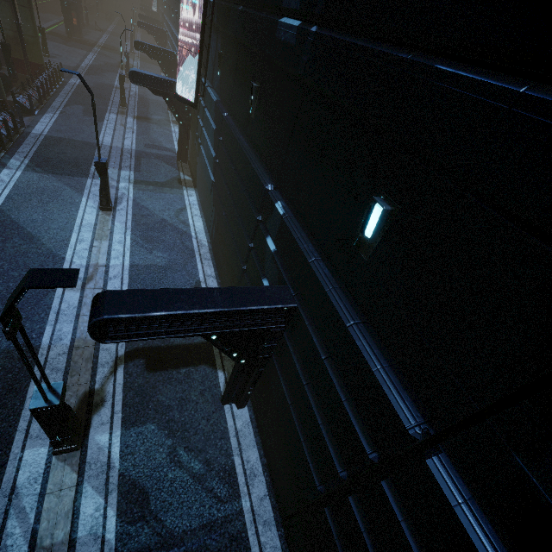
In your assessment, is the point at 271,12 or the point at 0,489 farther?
the point at 271,12

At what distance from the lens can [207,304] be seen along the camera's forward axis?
493 centimetres

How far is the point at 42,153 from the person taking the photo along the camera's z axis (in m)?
15.8

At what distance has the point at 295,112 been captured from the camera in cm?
611

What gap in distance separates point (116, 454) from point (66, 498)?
3.68ft

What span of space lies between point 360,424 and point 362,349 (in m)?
1.15

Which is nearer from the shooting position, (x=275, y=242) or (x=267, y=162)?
(x=275, y=242)

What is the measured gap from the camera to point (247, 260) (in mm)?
8406

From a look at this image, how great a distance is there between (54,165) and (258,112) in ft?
45.5

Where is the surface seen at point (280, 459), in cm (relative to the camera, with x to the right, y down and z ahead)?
(12, 460, 693)

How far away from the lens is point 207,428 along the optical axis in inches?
315

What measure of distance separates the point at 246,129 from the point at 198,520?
10.9 metres

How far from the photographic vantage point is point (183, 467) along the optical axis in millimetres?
7168

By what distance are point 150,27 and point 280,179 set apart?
148 feet

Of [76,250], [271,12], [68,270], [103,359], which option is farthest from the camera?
[76,250]

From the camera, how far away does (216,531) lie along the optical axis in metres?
6.46

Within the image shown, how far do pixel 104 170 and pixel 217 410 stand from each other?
11.4 metres

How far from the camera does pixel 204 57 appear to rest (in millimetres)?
15234

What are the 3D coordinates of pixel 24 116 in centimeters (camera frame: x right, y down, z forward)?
(-1670, -1057, 1833)

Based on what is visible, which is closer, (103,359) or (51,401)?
(51,401)

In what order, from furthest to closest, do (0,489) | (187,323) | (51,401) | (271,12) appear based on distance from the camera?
(271,12)
(0,489)
(51,401)
(187,323)

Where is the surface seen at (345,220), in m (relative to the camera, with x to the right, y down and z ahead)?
(1.16, -0.93, 4.61)

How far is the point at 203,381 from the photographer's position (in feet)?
29.3
